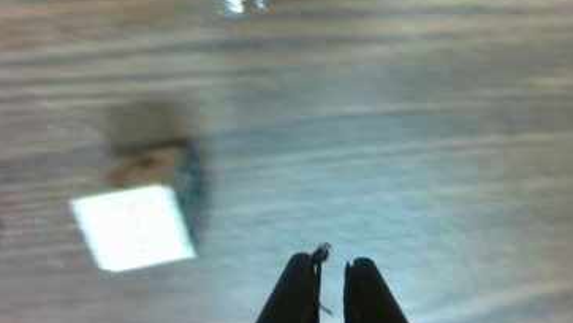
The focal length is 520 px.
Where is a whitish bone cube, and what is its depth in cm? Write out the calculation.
Pixel: (132, 217)
Edge pixels: (129, 159), (149, 265)
Size in pixels = √((149 - 129)² + (265 - 159)²) = 108 px
Actual size ≈ 3.8 cm
Distance = focal length · actual size / size in pixels = 520 · 3.8 / 108 = 18.3 cm
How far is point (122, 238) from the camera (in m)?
0.169
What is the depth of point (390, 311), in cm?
7.0
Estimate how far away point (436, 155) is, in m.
0.200
